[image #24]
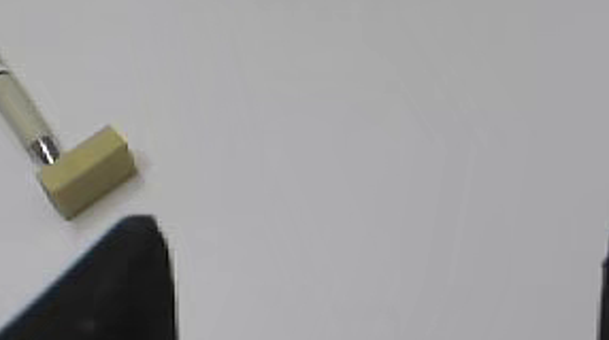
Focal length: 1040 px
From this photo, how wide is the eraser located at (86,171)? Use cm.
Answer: 3.2
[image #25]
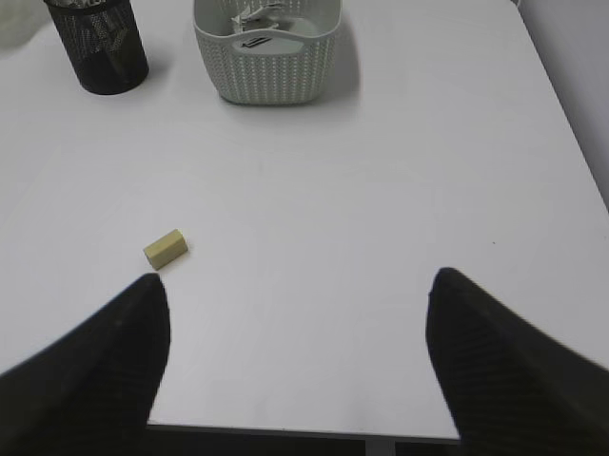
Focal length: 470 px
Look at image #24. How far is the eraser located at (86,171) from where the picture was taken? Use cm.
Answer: 37.0
